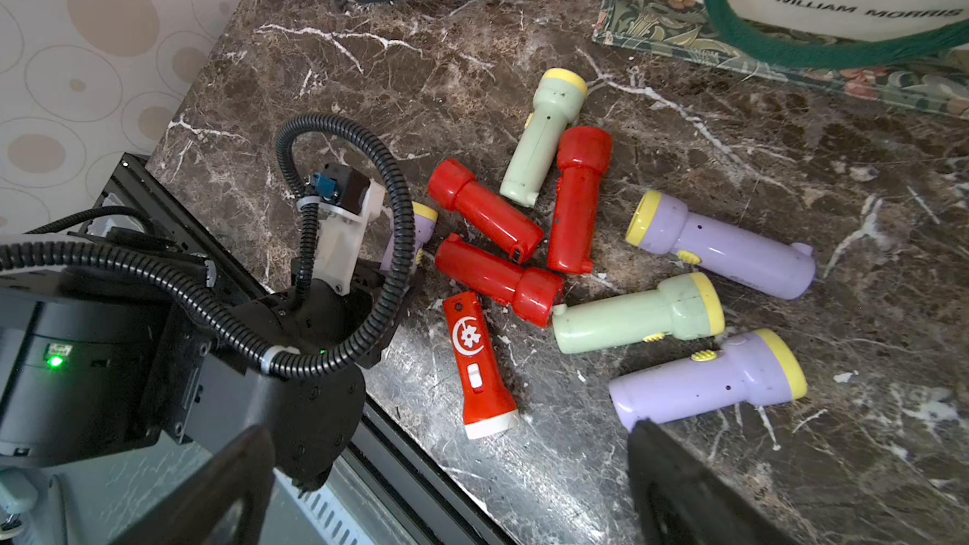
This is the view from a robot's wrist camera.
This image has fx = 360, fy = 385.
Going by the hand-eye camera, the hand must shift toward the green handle up.
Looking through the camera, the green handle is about 0.230 m away.
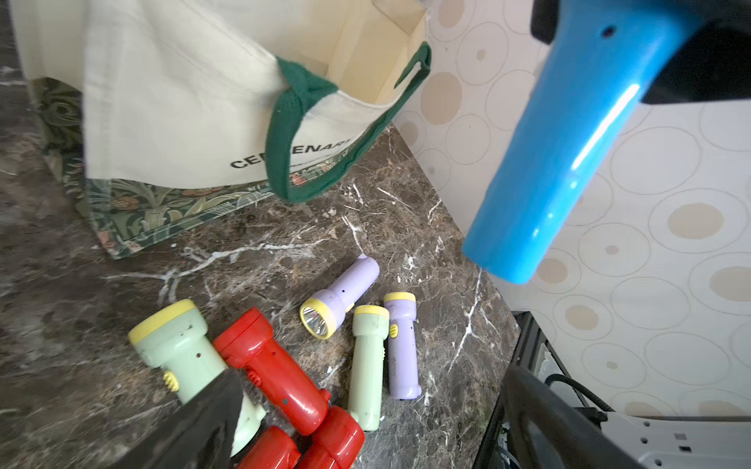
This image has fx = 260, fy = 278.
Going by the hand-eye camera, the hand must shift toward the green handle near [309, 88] up.
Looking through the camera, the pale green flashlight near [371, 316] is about 0.316 m away.
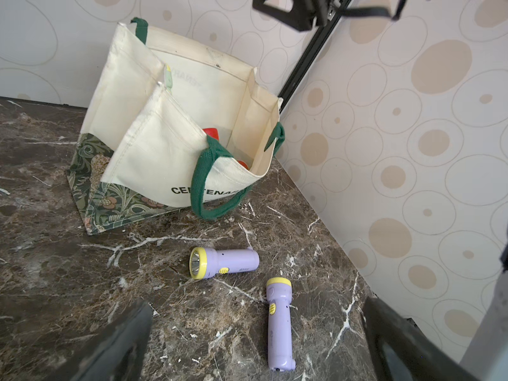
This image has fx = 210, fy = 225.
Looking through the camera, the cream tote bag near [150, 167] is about 0.264 m away.
